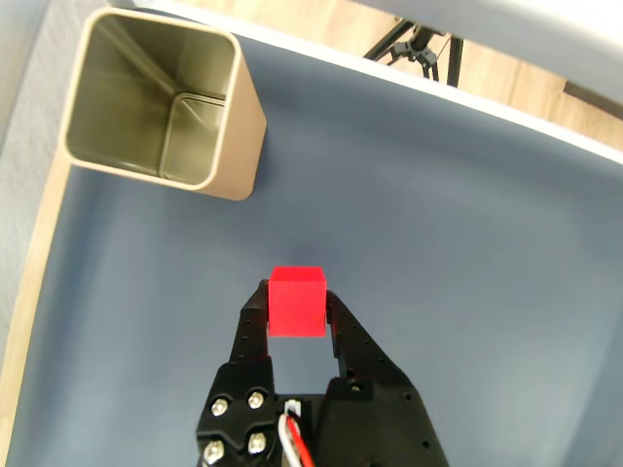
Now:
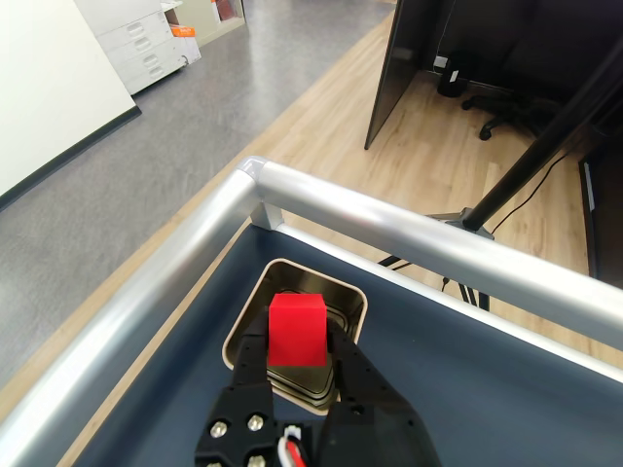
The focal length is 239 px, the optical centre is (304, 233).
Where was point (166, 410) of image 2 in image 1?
[92, 255]
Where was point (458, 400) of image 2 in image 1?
[401, 188]
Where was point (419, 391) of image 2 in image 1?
[358, 187]
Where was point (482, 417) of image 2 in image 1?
[425, 201]
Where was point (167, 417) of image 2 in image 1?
[96, 262]
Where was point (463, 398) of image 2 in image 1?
[406, 185]
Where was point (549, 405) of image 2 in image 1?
[500, 178]
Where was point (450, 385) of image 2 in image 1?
[391, 175]
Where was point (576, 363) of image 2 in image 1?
[537, 130]
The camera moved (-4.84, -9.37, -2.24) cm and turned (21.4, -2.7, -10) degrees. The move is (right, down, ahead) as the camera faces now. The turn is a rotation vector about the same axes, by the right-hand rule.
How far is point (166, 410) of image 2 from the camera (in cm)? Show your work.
In image 1: (92, 255)
Lens distortion: small
Without the rotation = (92, 255) rotated by (-21.4, 2.7, 10) degrees = (87, 309)
Parallax in y = 309 - 410 = -101 px
Pixels from centre = 309 - 233 = 76 px
Depth = (focal length * move down - pixels from centre * move ahead) / parallax = (239 * (-9.37) - 76 * (-2.24)) / (-101) = (-2239.43 - (-170.24)) / (-101) = -2069.19 / (-101) = 20.5 cm
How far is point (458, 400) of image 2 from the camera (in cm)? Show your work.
In image 1: (401, 188)
Lens distortion: small
Without the rotation = (401, 188) rotated by (-21.4, 2.7, 10) degrees = (414, 297)
Parallax in y = 297 - 400 = -103 px
Pixels from centre = 297 - 233 = 64 px
Depth = (focal length * move down - pixels from centre * move ahead) / parallax = (239 * (-9.37) - 64 * (-2.24)) / (-103) = (-2239.43 - (-143.36)) / (-103) = -2096.07 / (-103) = 20.4 cm
